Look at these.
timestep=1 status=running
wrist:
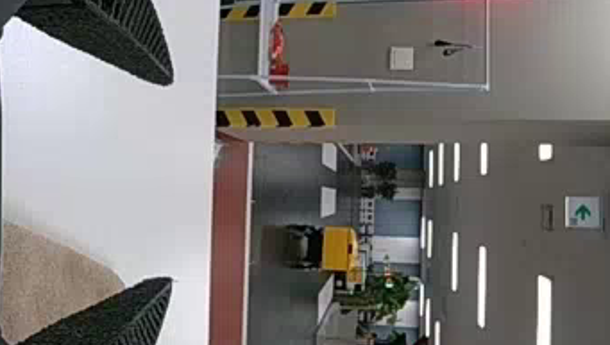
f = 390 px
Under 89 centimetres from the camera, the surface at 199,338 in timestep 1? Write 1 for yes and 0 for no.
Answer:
1
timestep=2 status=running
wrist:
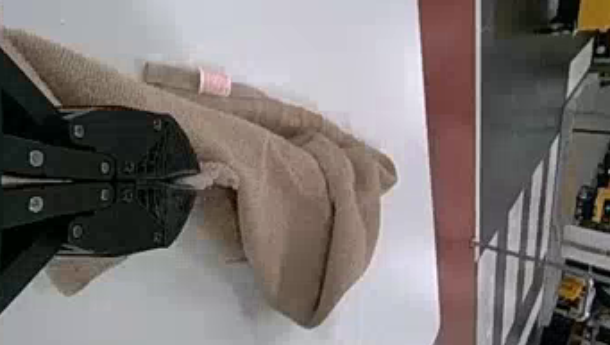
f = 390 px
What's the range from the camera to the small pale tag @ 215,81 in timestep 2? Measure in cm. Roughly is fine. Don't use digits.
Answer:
Thirty-one centimetres.
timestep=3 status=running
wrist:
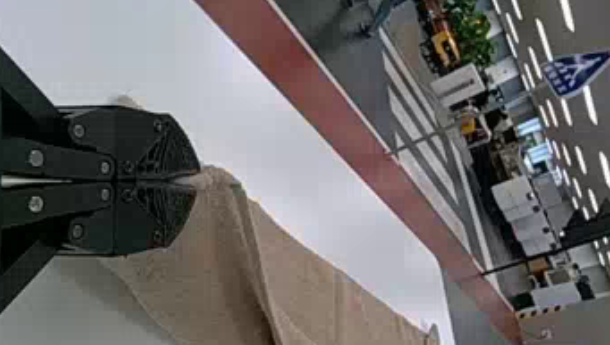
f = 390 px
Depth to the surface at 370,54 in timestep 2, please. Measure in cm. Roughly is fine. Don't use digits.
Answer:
Forty-nine centimetres.
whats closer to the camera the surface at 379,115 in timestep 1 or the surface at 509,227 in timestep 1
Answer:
The surface at 379,115 in timestep 1.
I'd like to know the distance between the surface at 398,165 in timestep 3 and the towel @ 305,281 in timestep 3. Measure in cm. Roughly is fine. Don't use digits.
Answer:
Three hundred sixty-nine centimetres.
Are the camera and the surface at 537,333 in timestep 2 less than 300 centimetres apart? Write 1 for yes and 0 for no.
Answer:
0
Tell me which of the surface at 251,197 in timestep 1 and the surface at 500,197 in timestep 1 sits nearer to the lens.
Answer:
The surface at 251,197 in timestep 1.
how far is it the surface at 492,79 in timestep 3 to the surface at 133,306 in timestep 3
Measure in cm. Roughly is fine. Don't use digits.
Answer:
Eight hundred fifty-four centimetres.
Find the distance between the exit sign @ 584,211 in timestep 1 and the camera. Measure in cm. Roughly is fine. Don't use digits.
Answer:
Two hundred seventy-two centimetres.
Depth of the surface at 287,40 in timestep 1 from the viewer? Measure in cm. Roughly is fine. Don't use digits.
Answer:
Two hundred twenty-nine centimetres.
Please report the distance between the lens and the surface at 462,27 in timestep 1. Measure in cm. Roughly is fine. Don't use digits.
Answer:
Two hundred eight centimetres.
